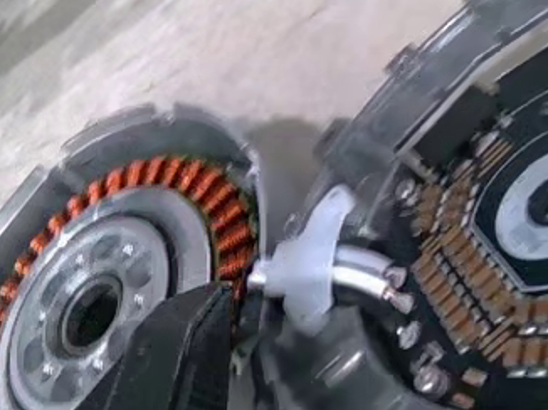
Operator: Distance from pixel (x=133, y=26) to the housing near (x=96, y=325)?
Robot: around 14.0 centimeters
Operator: how far away is the housing near (x=96, y=325) from the camera in this shot
Robot: around 14.4 centimeters
Operator: Of pixel (x=276, y=200) and pixel (x=326, y=32), which has the smaller depth?
Robot: pixel (x=276, y=200)
Operator: How far off is pixel (x=273, y=257) from whoever took this picture?
Robot: around 11.4 centimeters
